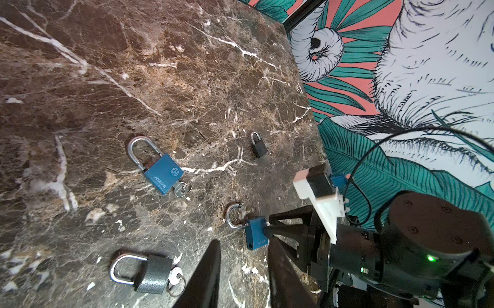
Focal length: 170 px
The gripper is lined up with the green light seen at <430, 258> once it moves 6 inches right and 2 inches down.
The round black housing seen at <427, 223> is located 7 inches from the end effector's fingertips.
